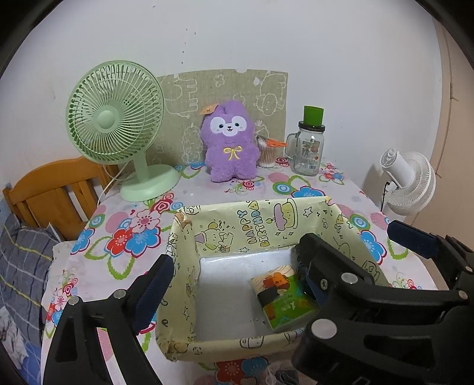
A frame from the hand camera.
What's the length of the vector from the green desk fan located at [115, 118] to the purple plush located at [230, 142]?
~26.2cm

